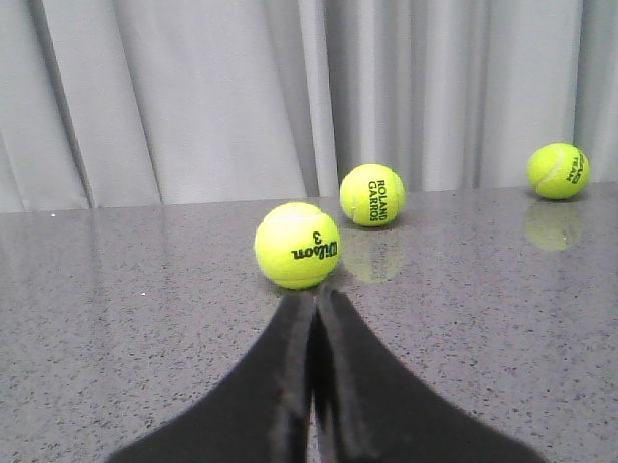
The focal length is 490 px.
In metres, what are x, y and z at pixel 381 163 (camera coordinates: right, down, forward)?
(0.098, -0.091, 0.658)

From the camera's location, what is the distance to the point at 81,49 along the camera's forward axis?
23.81 inches

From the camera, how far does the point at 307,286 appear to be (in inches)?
15.36

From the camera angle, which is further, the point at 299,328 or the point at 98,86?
the point at 98,86

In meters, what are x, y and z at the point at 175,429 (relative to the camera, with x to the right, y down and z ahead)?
(-0.017, 0.025, 0.065)

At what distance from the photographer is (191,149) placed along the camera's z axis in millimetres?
659

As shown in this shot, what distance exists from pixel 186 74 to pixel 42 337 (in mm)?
379

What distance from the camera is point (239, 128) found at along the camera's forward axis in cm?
64.1

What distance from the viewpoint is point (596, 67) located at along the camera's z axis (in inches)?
23.55

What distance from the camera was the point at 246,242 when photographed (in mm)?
521

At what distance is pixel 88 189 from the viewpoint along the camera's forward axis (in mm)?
697

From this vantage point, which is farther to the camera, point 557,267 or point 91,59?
point 91,59

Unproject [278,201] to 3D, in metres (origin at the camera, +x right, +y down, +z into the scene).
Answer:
(-0.042, -0.040, 0.666)

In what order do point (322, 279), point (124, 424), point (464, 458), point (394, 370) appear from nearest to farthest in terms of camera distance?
point (464, 458)
point (394, 370)
point (124, 424)
point (322, 279)

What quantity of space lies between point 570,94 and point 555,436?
50.2 cm

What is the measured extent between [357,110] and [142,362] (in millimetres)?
438

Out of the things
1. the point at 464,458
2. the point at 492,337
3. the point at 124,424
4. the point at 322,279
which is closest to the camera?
the point at 464,458

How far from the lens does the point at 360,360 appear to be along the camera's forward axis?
0.09 m

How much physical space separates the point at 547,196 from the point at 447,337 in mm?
338

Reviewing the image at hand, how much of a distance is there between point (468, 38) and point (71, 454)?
59.0 centimetres

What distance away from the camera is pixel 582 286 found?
14.71 inches

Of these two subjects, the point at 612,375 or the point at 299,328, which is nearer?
the point at 299,328

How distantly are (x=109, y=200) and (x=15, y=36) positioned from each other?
0.23 meters
